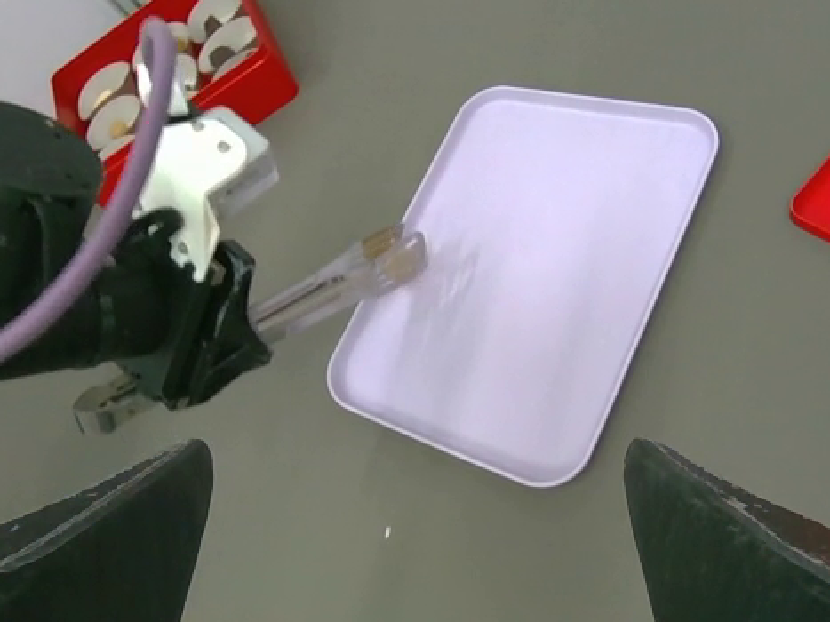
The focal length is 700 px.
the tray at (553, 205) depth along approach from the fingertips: 36 cm
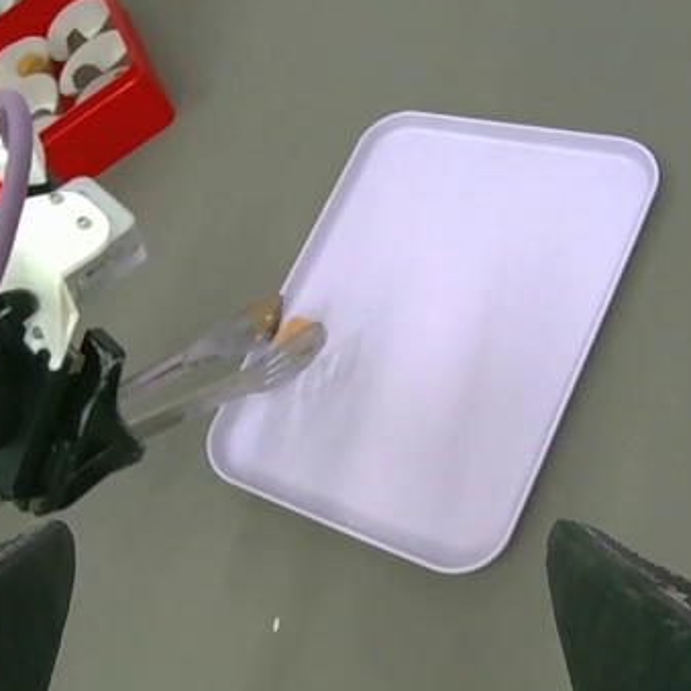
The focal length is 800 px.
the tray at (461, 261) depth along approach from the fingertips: 35 cm
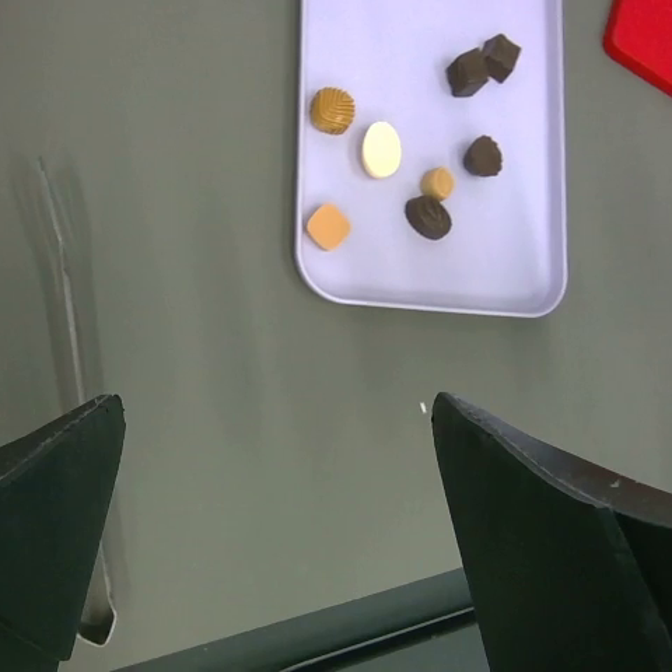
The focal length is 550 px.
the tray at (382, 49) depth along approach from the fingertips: 34 cm
